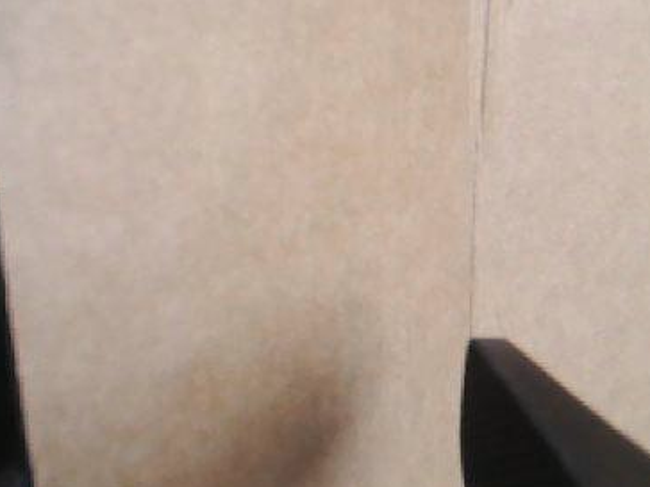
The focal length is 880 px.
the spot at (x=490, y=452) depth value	109 mm
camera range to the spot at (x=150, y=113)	104 mm
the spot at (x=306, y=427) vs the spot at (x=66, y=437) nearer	The spot at (x=66, y=437)
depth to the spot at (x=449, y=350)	159 mm
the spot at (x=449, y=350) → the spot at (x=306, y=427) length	35 mm
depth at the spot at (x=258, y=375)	126 mm
